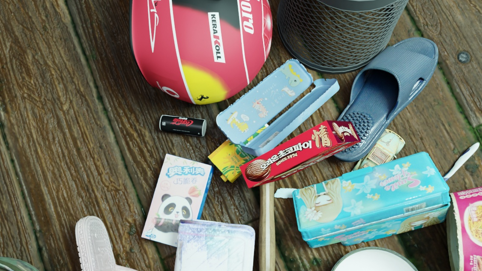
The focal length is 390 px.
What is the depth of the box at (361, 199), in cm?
64.6
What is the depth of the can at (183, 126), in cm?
72.0
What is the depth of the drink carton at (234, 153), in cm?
70.0
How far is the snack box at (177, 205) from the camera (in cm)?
69.7
